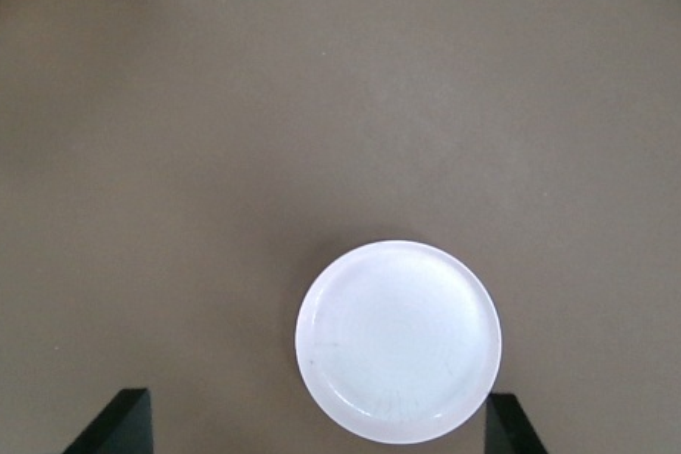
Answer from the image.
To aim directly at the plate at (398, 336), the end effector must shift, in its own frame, down.
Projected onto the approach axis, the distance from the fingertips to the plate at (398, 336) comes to 349 millimetres.
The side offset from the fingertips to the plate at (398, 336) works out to 48 millimetres to the right.
